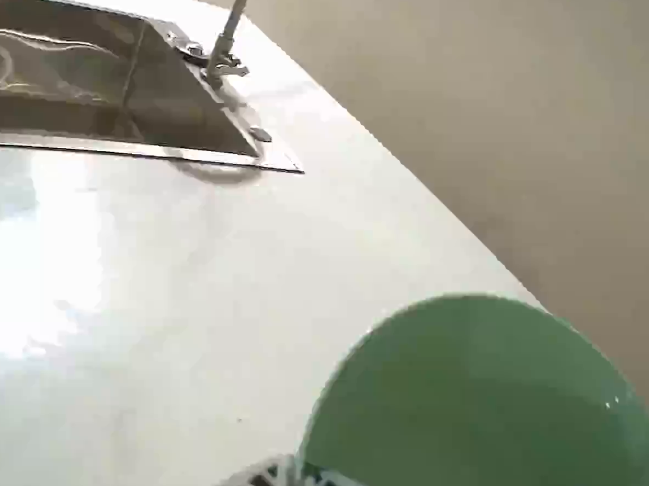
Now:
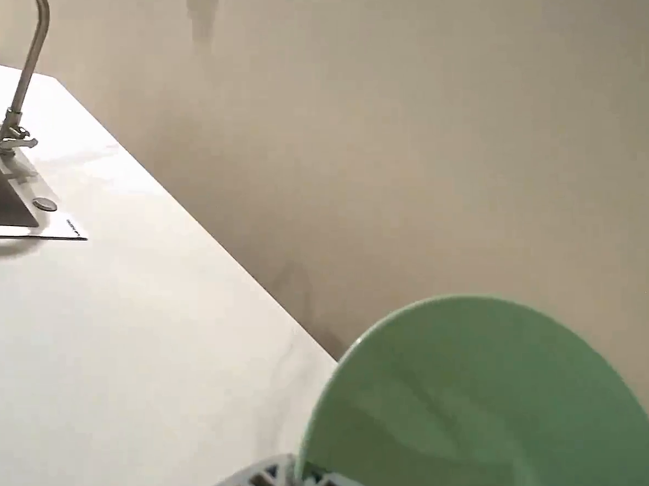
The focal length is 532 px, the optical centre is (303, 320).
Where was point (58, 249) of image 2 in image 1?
[277, 181]
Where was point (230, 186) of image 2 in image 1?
[423, 130]
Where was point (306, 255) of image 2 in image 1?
[508, 208]
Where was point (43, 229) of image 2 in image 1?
[261, 159]
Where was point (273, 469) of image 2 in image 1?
on the gripper
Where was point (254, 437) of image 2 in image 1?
hidden
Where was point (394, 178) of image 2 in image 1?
[623, 125]
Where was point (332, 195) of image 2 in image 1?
[545, 141]
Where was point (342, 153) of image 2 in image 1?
[560, 95]
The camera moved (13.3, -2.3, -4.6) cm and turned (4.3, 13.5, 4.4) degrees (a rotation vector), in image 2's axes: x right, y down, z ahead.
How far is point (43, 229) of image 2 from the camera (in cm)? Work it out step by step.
In image 1: (261, 159)
Lens distortion: too large to triangulate
Depth by eye ≈ 74.6 cm
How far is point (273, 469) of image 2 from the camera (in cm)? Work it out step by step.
In image 1: it moves with the camera, so can't triangulate
Depth by eye ≈ 12.0 cm
